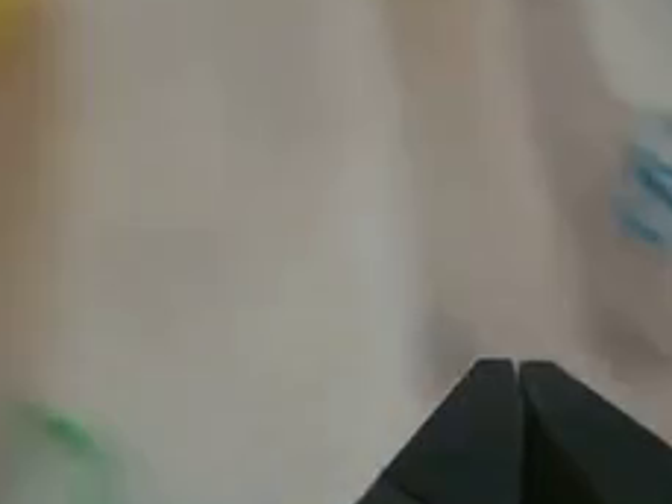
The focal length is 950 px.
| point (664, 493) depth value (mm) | 71 |
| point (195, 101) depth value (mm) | 266 |
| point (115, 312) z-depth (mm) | 229 |
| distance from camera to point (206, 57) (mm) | 275 |
